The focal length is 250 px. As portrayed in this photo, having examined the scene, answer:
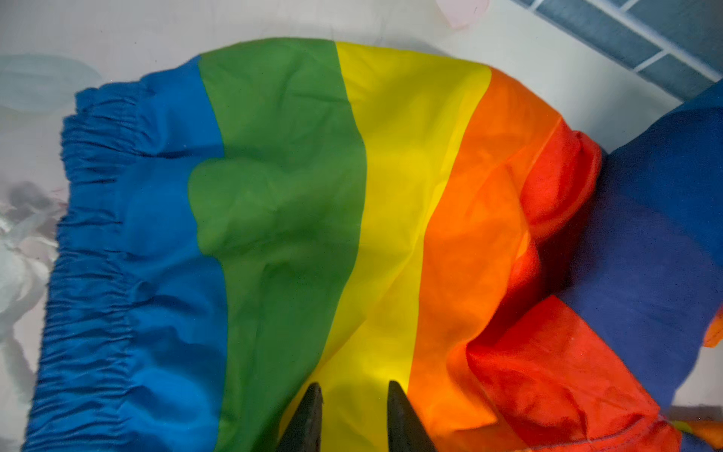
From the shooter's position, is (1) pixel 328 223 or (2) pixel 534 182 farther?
(2) pixel 534 182

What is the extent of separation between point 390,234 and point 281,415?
8.3cm

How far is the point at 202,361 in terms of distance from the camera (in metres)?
0.11

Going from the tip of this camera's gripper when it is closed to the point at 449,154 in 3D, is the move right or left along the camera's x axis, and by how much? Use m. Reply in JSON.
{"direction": "right", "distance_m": 0.049}

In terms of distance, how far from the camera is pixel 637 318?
4.82 inches

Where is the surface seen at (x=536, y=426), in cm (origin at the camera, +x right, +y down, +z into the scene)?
(9.8, 9.2, 13.4)

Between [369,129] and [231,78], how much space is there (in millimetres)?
76

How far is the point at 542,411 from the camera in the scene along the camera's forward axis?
0.13m

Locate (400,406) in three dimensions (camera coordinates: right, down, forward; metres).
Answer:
(0.014, 0.047, 0.078)

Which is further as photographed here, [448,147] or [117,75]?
[117,75]

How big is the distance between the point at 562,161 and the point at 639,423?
13.2 cm

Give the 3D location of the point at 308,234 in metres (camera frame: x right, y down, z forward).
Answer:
(-0.021, -0.003, 0.121)

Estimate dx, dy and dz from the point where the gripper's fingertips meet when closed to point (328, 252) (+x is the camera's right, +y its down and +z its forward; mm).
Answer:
(-11, -46, 23)

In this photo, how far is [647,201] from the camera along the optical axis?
0.436 ft

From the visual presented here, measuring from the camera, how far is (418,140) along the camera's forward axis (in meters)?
0.12

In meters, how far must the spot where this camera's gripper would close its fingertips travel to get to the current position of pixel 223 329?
0.06

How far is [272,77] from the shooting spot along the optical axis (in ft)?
0.44

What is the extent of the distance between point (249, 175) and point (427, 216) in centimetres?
8.9

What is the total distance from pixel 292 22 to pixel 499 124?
0.15 metres

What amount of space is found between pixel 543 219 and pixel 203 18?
244 millimetres

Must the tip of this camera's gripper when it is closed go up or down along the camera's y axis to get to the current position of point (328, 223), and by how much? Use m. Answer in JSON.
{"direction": "up", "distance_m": 0.059}

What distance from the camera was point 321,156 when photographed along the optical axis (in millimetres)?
126

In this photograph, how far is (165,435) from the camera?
0.11 meters

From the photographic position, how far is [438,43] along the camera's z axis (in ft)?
0.65

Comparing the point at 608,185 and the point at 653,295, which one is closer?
the point at 653,295
